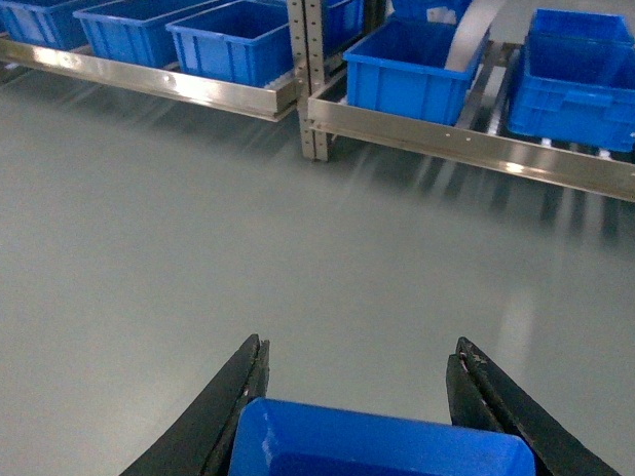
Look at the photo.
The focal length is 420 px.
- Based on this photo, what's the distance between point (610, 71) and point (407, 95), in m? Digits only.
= 0.74
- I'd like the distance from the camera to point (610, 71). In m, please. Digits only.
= 1.34
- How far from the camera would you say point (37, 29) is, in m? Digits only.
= 1.67
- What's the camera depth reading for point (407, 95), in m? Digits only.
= 1.18
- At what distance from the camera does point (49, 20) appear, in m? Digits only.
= 1.60
